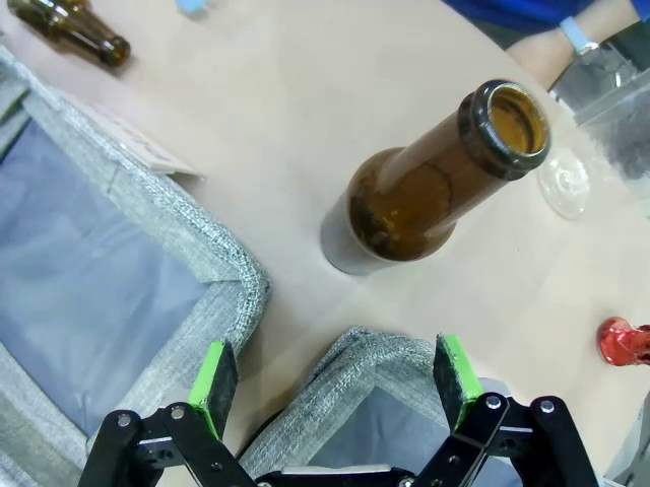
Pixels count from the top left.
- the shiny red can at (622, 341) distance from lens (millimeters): 271
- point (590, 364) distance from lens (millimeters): 293
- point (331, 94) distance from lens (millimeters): 283
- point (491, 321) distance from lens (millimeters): 280
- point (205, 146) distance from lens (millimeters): 263
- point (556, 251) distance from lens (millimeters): 299
